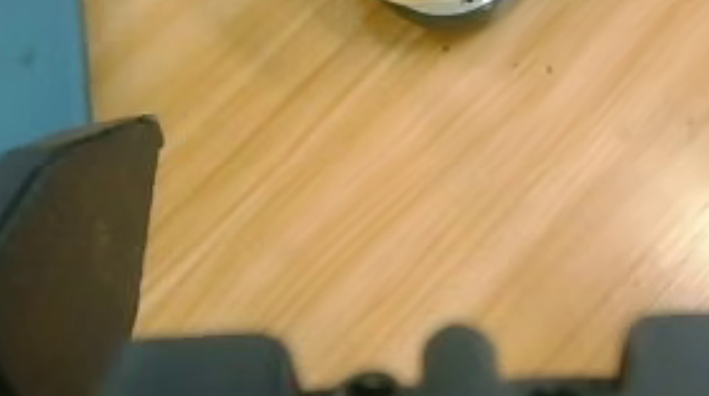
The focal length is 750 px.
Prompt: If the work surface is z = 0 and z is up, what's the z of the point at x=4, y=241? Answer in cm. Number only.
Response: 20.2

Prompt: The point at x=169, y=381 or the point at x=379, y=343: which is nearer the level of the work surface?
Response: point at x=379, y=343

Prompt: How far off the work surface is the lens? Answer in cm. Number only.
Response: 27.9

